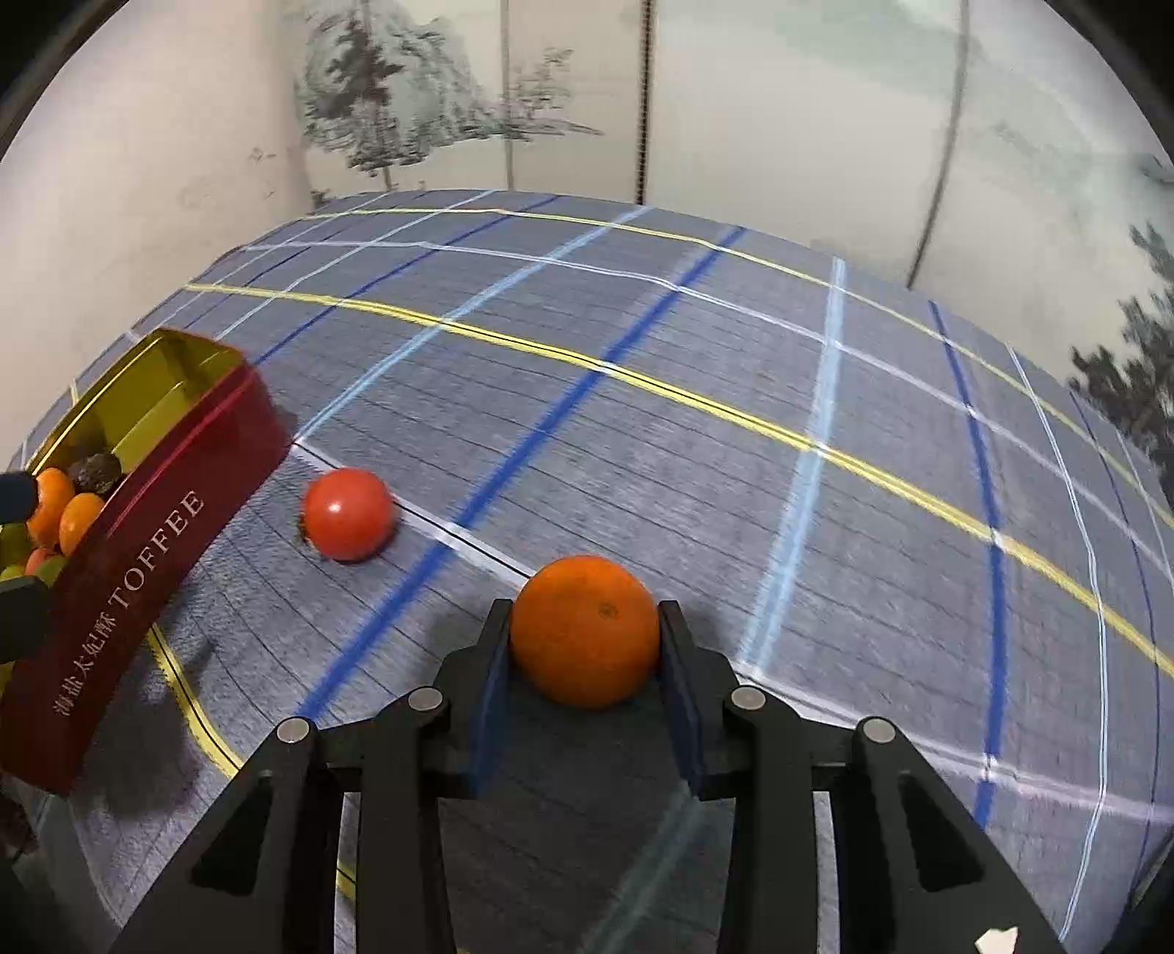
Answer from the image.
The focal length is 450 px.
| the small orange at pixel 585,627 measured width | 3.7 cm |
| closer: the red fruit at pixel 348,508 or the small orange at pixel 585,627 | The small orange |
